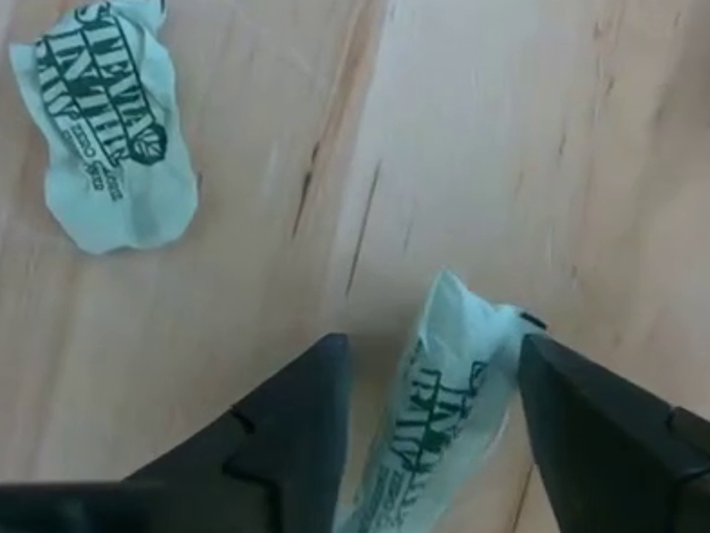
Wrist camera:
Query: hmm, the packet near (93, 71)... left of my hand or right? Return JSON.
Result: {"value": "left"}
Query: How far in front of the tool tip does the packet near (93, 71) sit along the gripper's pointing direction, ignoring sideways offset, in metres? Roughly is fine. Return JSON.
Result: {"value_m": 0.01}
